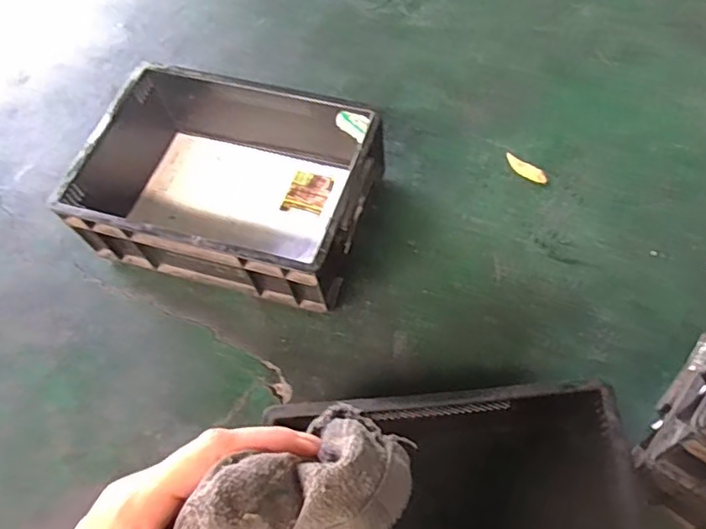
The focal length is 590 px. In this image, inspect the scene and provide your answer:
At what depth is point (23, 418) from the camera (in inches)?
27.46

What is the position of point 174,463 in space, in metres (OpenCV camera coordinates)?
(-0.068, 0.077, 0.229)

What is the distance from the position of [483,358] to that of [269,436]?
1.665 feet

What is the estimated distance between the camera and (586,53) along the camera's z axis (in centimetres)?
95.9

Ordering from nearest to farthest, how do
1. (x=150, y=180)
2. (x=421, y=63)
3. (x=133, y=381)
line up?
(x=133, y=381) → (x=150, y=180) → (x=421, y=63)

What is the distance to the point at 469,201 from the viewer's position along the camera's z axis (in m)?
0.825

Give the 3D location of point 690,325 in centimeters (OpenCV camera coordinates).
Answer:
(40.8, 7.4, 67.9)

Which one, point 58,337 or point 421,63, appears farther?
point 421,63

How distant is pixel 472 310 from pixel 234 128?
0.422 meters

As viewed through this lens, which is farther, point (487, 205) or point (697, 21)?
point (697, 21)

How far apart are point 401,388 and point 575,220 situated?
34.8 centimetres

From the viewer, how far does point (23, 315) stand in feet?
2.615

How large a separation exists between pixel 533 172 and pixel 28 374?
0.709m

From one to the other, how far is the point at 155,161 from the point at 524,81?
1.882ft

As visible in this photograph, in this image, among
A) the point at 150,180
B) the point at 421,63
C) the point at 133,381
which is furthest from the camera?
the point at 421,63

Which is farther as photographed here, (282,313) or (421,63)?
(421,63)

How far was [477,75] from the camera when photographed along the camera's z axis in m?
0.966

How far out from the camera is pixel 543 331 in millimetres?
717

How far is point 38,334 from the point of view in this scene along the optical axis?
0.780 meters

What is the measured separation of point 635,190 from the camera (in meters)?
0.806

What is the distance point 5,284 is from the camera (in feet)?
2.724

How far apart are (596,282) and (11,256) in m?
0.786

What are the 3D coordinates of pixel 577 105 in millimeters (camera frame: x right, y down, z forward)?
(346, -239, 900)
